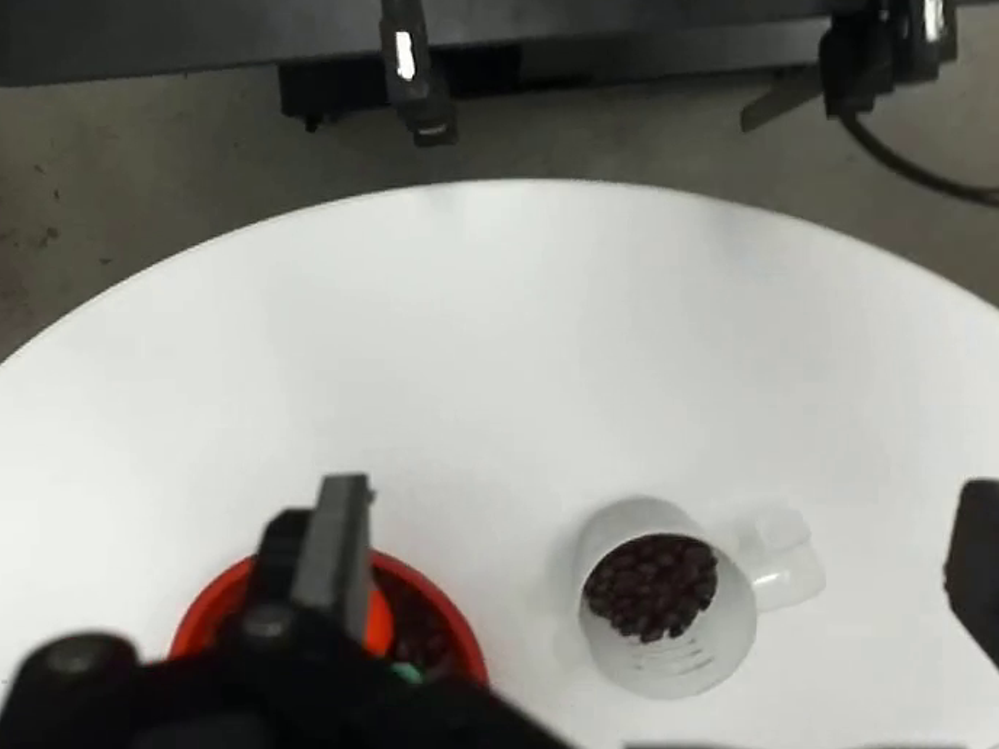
From the image, the width of the jar at (671,662) is estimated at 4.7 inches.
Judging by eye, the bowl at (462,626) is 21.5 inches from the camera.
